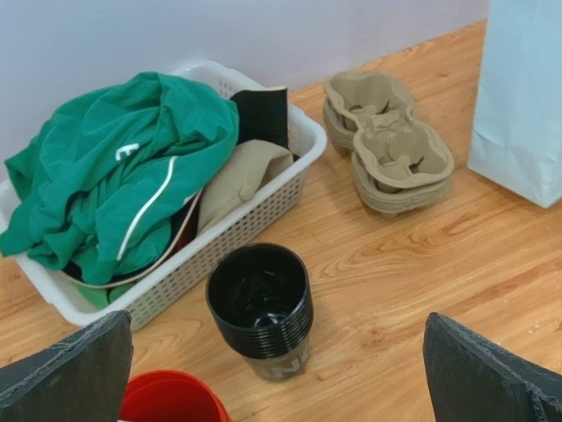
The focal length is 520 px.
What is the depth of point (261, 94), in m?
0.595
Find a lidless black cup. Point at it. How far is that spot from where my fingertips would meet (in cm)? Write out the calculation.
Where the fingertips would meet: pixel (276, 329), depth ≈ 14.9 cm
Lidless black cup: pixel (259, 284), depth ≈ 49.9 cm
Forward = object depth − fingertip depth = 49.9 − 14.9 = 35.0 cm
Right of the fingertips ≈ -1.8 cm
Down from the fingertips ≈ 0.2 cm
Distance = √(forward² + right² + down²) = √(35.0² + (-1.8)² + 0.2²) = 35.0 cm
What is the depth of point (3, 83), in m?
0.641
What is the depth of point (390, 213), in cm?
64.6
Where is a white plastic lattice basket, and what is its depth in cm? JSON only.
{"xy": [188, 266], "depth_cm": 56.6}
